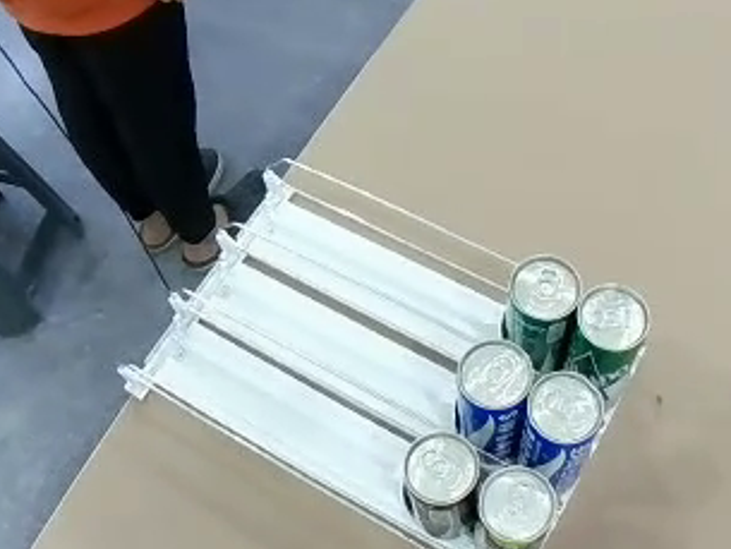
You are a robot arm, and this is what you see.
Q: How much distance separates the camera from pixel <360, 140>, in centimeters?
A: It's roughly 85.3 cm from the lens.
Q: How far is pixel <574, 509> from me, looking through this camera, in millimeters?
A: Somewhere near 661 mm.
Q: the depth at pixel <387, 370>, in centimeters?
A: Pixel <387, 370> sits about 72.7 cm away.
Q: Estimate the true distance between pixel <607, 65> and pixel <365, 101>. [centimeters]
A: Roughly 25.9 cm in a straight line.
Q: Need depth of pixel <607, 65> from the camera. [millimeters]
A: 873 mm from the camera.
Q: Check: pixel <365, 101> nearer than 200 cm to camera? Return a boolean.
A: True
